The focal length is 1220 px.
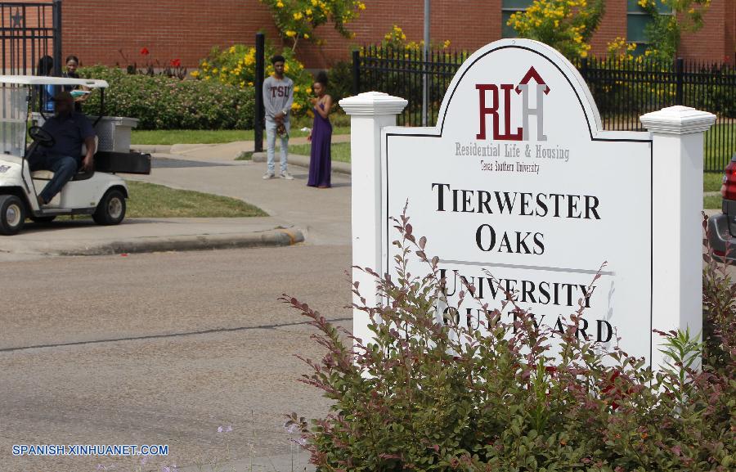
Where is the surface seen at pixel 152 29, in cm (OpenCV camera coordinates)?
(-575, -549, 3241)

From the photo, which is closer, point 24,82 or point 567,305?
point 567,305

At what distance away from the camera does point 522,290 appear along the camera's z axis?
17.1 feet

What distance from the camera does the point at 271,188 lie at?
1978 cm

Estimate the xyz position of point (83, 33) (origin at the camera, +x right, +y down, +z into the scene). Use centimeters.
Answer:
(-728, -518, 3116)

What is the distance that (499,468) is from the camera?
4543 millimetres

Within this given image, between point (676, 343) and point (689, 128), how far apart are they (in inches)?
32.6

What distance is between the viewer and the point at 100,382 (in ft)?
25.4

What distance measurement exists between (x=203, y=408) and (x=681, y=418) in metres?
3.39

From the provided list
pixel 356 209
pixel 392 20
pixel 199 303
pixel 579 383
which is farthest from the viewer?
pixel 392 20

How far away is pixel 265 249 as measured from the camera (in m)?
14.7

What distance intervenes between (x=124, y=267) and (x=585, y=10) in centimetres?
2742

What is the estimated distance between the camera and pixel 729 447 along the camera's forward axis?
454 centimetres

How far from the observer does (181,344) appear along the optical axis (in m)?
8.98

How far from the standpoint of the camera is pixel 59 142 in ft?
48.7

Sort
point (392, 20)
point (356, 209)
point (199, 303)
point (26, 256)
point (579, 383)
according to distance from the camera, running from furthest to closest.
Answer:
1. point (392, 20)
2. point (26, 256)
3. point (199, 303)
4. point (356, 209)
5. point (579, 383)

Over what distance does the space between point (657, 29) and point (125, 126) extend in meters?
28.9

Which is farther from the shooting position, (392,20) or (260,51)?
(392,20)

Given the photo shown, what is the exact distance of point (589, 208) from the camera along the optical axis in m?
4.98

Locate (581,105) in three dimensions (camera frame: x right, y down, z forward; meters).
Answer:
(0.88, -0.53, 4.98)

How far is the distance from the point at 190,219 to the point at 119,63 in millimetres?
16451

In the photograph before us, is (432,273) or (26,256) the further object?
(26,256)

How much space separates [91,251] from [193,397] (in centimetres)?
677
